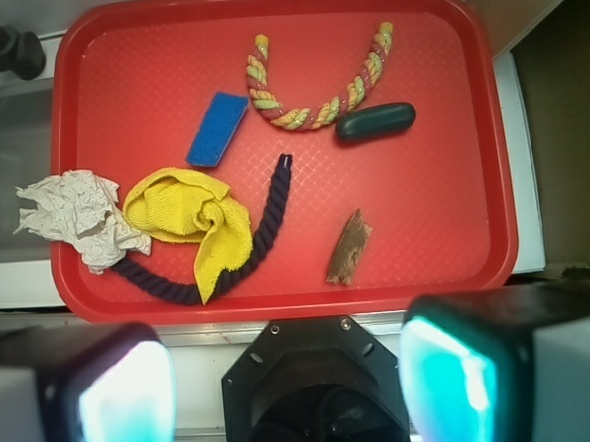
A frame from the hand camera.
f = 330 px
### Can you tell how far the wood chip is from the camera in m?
around 0.276 metres

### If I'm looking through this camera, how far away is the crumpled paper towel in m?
around 0.269 metres

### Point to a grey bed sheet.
I can't tell, because I don't see any grey bed sheet.

